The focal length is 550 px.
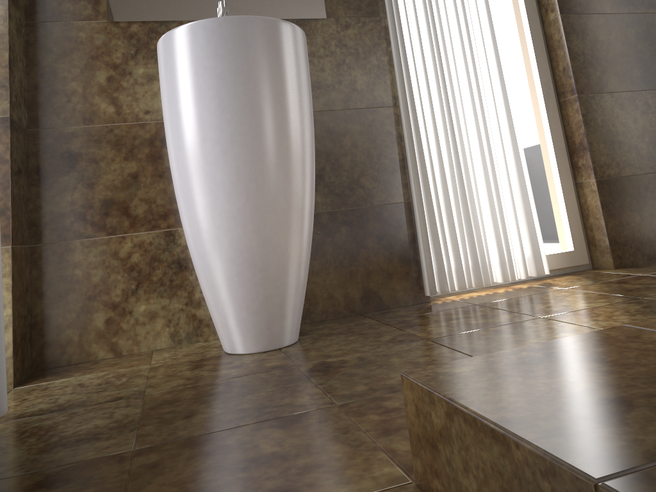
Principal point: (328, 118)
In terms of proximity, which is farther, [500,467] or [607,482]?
[500,467]

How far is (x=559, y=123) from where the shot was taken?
93.7 inches

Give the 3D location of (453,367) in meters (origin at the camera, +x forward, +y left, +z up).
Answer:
(0.66, -0.15, -0.30)

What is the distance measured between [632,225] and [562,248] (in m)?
0.33

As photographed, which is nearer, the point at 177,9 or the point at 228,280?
the point at 228,280

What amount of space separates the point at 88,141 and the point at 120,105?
15cm

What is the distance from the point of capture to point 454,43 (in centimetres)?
220

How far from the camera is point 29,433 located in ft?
3.36

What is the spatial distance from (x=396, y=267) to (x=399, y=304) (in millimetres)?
125

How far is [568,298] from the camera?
66.9 inches

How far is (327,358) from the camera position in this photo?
4.31 feet

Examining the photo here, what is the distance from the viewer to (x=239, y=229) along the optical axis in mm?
1447

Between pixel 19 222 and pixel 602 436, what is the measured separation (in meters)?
1.57

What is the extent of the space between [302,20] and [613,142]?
1390 mm

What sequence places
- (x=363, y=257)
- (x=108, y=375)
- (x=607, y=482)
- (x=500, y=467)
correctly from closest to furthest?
(x=607, y=482) → (x=500, y=467) → (x=108, y=375) → (x=363, y=257)

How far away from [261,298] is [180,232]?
0.46 meters

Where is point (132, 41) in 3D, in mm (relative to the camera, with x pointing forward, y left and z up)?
(1875, 663, 262)

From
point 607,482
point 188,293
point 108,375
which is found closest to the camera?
point 607,482

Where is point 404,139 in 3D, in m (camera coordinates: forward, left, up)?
(2.03, -0.28, -0.08)

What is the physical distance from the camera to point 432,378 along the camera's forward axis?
2.06ft

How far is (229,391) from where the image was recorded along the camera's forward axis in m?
1.13

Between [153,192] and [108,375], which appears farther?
[153,192]

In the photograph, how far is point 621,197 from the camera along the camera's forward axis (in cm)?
226
